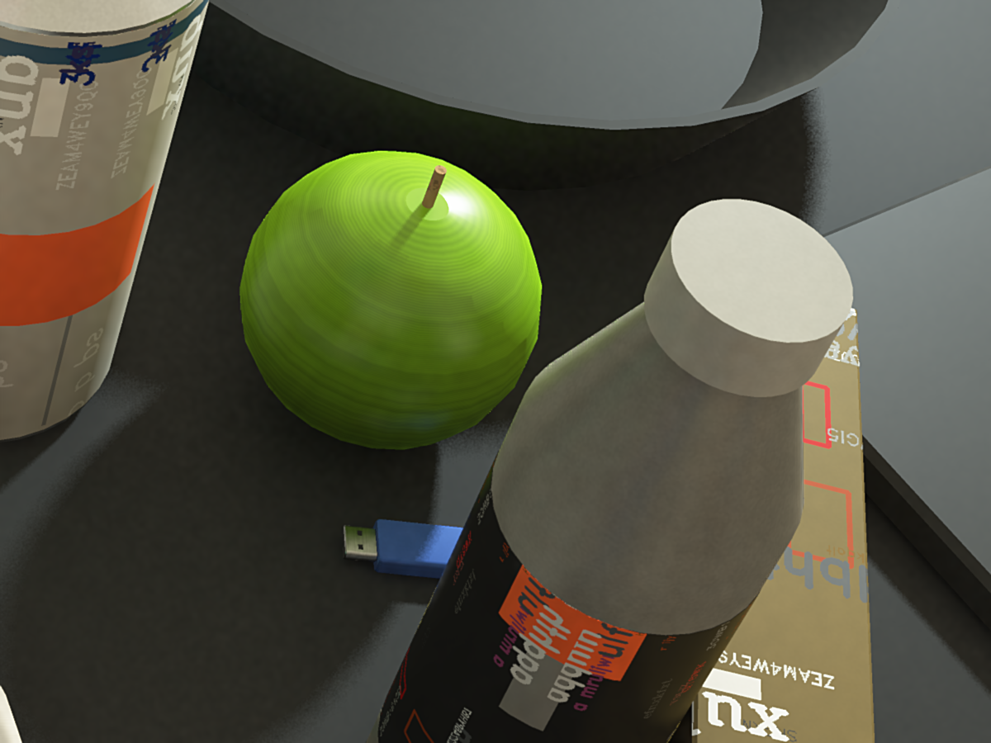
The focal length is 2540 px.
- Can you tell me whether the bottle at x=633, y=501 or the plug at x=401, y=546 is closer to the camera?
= bottle
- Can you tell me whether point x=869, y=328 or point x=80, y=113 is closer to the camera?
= point x=80, y=113
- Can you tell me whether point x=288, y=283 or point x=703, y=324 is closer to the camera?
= point x=703, y=324
